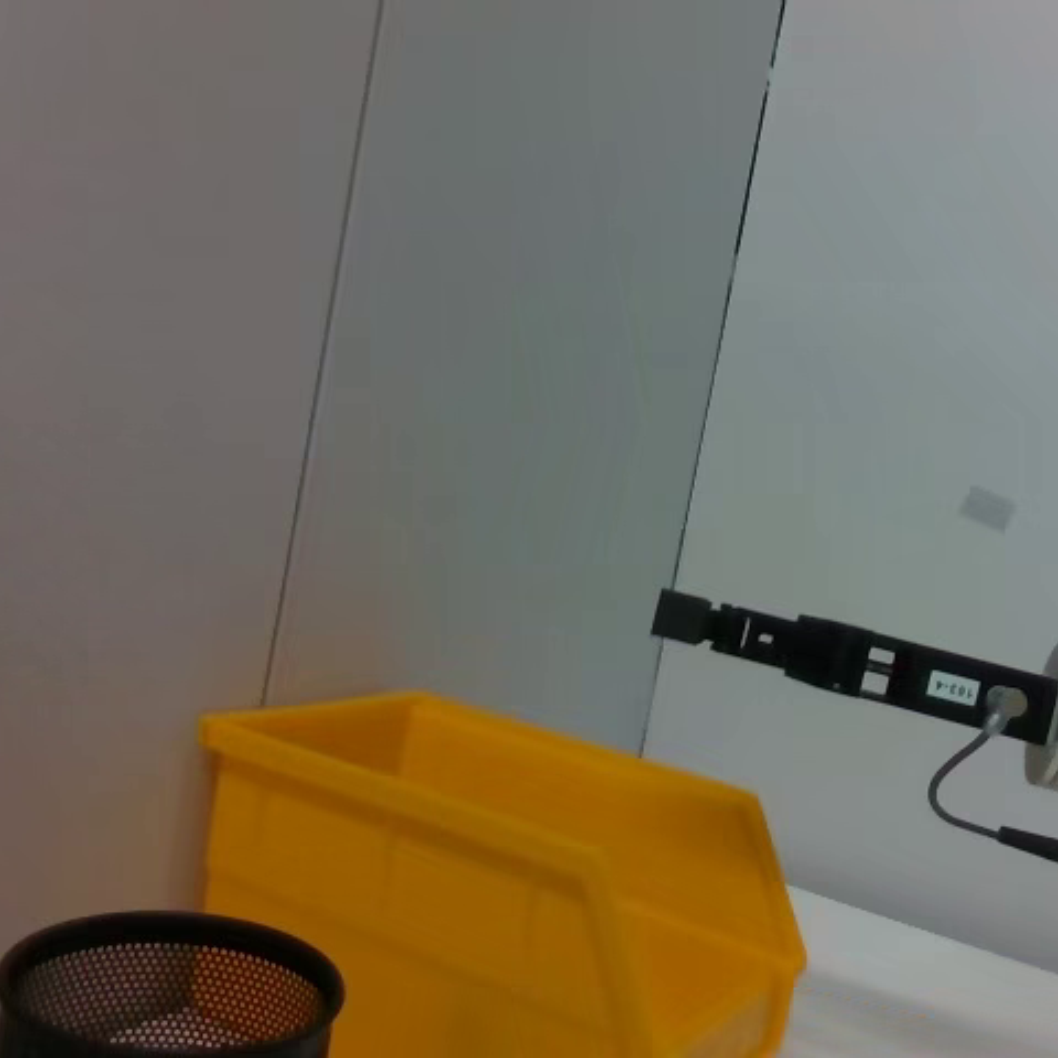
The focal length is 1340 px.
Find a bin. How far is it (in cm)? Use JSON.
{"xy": [523, 891], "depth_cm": 46.0}
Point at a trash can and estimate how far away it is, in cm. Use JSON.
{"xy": [146, 981], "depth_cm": 36.9}
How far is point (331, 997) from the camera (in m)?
0.343
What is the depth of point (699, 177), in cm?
83.6
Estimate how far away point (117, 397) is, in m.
0.463
